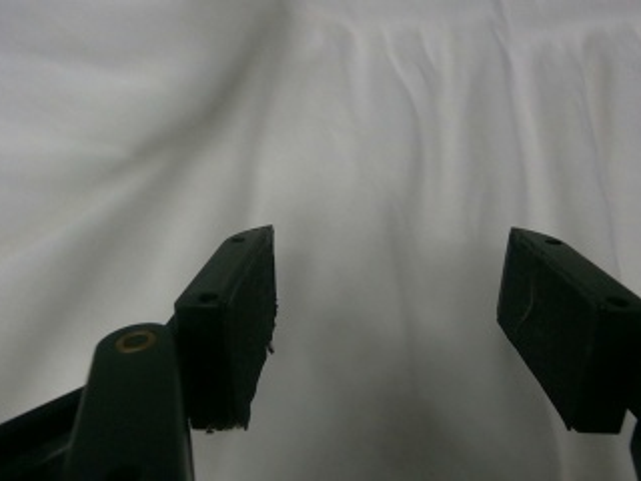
Query: How far away does the spot at pixel 369,361 sit from the point where this was shot?
Options: 8.9 cm | 13.2 cm
Result: 13.2 cm
Query: Where along the depth axis is the spot at pixel 399,117, counting from the camera?
Options: 16.6 cm | 5.1 cm | 7.6 cm | 11.2 cm
Result: 16.6 cm
Query: Please tell me the depth of the spot at pixel 345,249 as seen from the camera.
Options: 8.1 cm | 14.8 cm
Result: 14.8 cm
